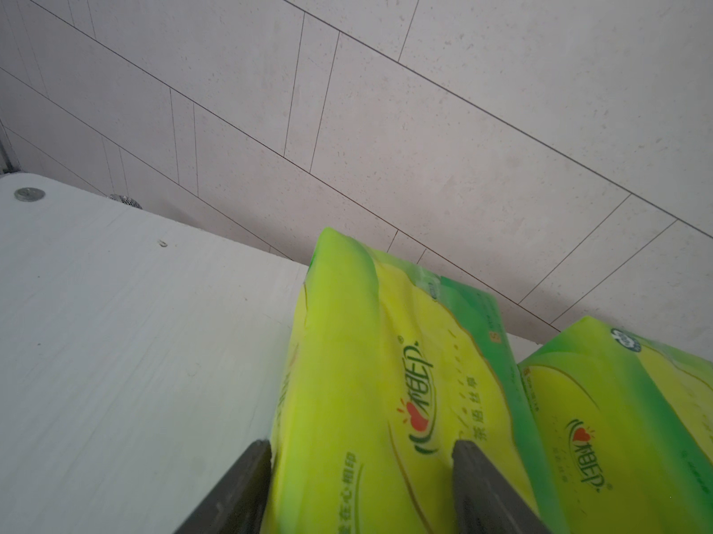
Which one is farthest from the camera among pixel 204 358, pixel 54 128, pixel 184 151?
pixel 54 128

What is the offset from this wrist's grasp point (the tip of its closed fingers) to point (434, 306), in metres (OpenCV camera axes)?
(0.034, -0.038, 0.043)

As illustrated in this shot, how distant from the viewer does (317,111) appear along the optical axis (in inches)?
12.52

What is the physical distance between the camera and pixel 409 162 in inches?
11.84

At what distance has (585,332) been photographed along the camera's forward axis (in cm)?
16.9

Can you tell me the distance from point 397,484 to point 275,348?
10.9cm

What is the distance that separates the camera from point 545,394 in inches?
7.01

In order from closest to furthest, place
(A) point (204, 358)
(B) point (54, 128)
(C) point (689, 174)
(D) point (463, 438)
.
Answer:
(D) point (463, 438), (A) point (204, 358), (C) point (689, 174), (B) point (54, 128)

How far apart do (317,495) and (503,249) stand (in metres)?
0.285

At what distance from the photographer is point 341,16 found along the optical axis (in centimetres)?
26.8

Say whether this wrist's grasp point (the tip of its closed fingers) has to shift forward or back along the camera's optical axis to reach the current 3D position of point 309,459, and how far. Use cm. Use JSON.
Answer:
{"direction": "back", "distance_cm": 1.7}

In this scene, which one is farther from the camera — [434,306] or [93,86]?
[93,86]

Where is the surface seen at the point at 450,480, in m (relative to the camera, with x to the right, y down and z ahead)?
(0.027, 0.057, 0.082)

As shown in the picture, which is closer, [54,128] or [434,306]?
[434,306]

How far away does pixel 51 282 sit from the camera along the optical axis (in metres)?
0.154

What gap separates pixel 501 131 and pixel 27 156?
912 mm

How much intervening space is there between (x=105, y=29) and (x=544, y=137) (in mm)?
517

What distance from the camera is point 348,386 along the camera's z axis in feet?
0.302

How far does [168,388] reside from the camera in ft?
0.454

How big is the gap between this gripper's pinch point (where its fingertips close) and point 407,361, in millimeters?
32

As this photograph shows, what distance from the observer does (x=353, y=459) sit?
7.8 cm

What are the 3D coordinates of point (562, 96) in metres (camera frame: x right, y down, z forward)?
(0.153, -0.118, 0.226)

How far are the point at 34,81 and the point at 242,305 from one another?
0.636 metres

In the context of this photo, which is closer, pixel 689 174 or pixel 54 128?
pixel 689 174

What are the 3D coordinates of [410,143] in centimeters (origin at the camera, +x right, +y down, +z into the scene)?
(5.2, -10.9, 29.1)

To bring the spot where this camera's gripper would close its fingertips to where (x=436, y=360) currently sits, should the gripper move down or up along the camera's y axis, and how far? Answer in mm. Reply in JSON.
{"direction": "up", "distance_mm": 22}

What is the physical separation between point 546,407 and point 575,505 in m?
0.047
